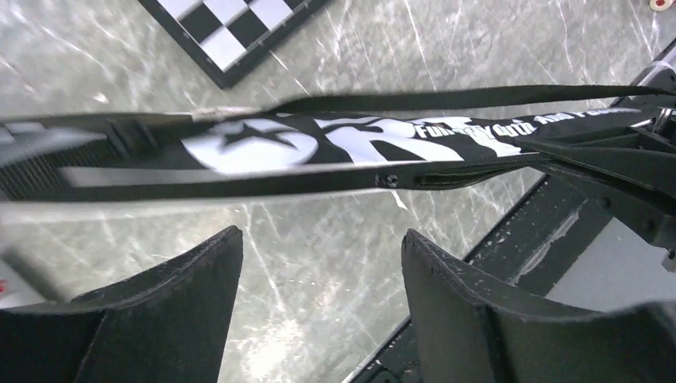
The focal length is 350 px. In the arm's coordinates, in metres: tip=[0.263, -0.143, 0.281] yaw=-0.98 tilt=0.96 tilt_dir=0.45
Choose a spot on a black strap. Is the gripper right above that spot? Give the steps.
Black strap: at (498, 96)
Going straight down, the gripper lands at: (290, 221)
Error right in the picture ≈ 0.259 m
Error up in the picture ≈ 0.161 m
Picture right, in the arm's axes = (cos(yaw), sin(yaw)) = (cos(-0.98), sin(-0.98)) = (0.557, -0.830)
Picture up, in the arm's axes = (-sin(yaw), cos(yaw)) = (0.830, 0.557)
Move = error right * picture right + error up * picture up = 0.259 * (0.557, -0.830) + 0.161 * (0.830, 0.557) = (0.278, -0.125) m
Target = tip + move = (0.263, -0.143) + (0.278, -0.125) = (0.541, -0.268) m
Distance to move = sqrt(0.278^2 + (-0.125)^2) = 0.305 m
Lined up (within 0.02 m)? 0.305 >= 0.02, so no
